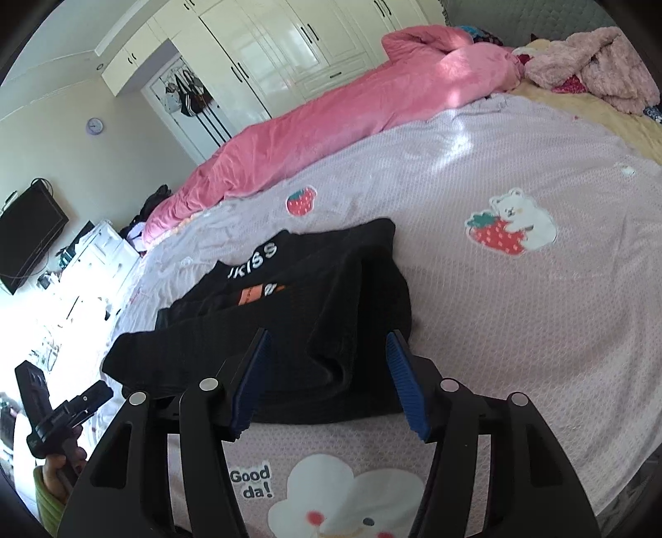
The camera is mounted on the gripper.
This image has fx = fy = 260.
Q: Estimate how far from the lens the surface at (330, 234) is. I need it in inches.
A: 12.1 in.
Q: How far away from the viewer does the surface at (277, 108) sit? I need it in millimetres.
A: 2184 mm.
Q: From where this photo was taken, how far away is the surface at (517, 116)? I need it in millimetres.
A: 290 mm.
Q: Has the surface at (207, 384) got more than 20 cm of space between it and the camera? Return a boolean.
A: False
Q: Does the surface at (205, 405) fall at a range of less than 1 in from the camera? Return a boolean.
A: False
